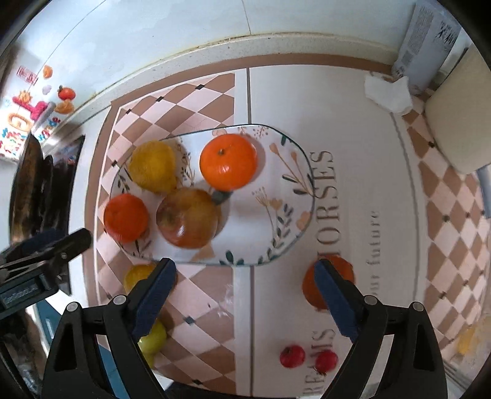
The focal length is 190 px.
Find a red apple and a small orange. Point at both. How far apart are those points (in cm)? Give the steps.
Red apple: at (292, 356), depth ≈ 15.9 cm
Small orange: at (229, 158), depth ≈ 17.4 cm
Gap in the image plane ≈ 22.3 cm
Depth gap = 17.4 − 15.9 = 1.5 cm
Total distance = √(gap in the image plane² + depth gap²) = √(22.3² + 1.5²) = 22.4 cm
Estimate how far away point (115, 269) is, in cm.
24.4
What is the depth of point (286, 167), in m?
0.203
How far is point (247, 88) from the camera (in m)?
0.247
